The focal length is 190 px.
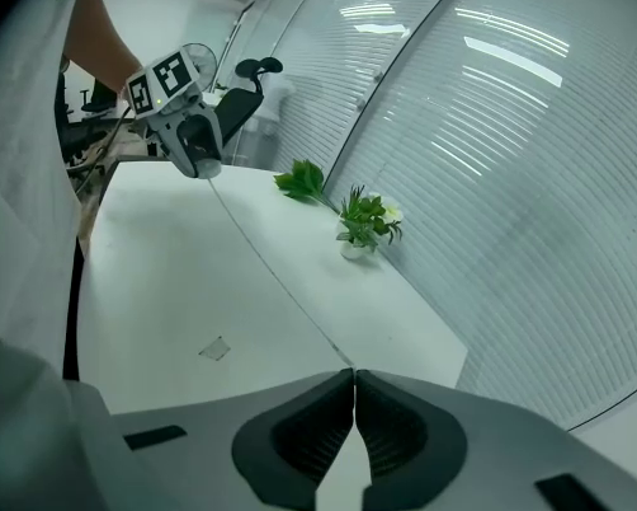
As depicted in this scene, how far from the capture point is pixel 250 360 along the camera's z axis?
8.21 inches

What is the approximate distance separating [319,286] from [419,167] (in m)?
0.419

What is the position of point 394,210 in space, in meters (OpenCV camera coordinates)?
(0.174, -0.109, 0.425)

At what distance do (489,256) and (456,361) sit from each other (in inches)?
10.09

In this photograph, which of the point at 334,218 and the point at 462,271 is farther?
the point at 334,218

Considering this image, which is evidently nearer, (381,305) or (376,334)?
(376,334)

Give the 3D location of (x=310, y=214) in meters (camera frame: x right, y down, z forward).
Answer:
(-0.024, -0.117, 0.545)

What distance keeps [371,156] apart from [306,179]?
0.723 feet

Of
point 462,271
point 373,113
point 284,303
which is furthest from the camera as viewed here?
point 373,113

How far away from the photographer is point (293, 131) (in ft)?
2.957

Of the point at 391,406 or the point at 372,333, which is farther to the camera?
the point at 372,333

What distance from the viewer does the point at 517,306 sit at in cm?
28.5

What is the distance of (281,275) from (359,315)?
0.157 meters

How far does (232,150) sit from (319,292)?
1696mm

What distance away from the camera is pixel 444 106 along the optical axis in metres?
0.377

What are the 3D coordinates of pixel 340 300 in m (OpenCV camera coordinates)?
(0.039, 0.082, 0.339)

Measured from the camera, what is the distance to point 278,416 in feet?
0.198

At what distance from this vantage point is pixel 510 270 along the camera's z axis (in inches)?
11.78

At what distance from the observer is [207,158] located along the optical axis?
32.9cm

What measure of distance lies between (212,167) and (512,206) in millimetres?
610

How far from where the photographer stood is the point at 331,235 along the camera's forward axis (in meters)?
0.497

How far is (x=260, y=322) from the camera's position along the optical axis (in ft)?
0.829

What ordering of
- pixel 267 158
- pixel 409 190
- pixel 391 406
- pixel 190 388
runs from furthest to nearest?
pixel 267 158 → pixel 409 190 → pixel 190 388 → pixel 391 406
